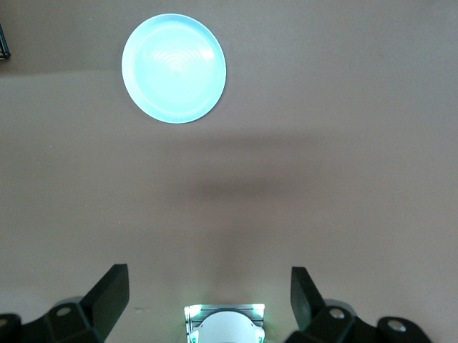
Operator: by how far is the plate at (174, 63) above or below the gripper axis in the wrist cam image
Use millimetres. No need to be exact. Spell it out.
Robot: Two hundred seventeen millimetres up.
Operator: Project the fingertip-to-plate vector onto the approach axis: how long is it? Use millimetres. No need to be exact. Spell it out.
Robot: Three hundred sixty-seven millimetres.
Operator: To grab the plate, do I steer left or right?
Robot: Left.
